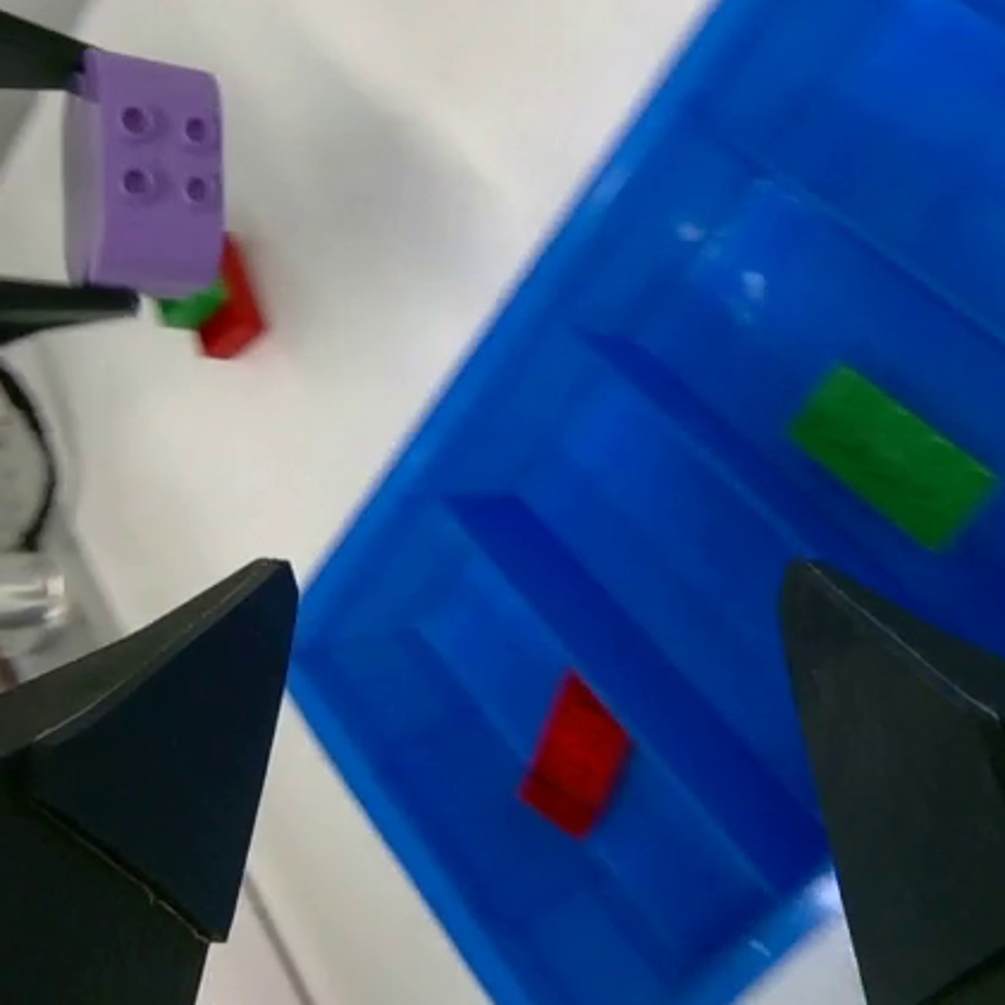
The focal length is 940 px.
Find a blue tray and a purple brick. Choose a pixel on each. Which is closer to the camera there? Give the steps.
Blue tray: at (967, 156), depth ≈ 31.2 cm
Purple brick: at (144, 120), depth ≈ 24.8 cm
Depths: 24.8 < 31.2
Closer to the camera: purple brick
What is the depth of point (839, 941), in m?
0.325
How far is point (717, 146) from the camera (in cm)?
31.3
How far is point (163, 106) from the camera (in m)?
0.253
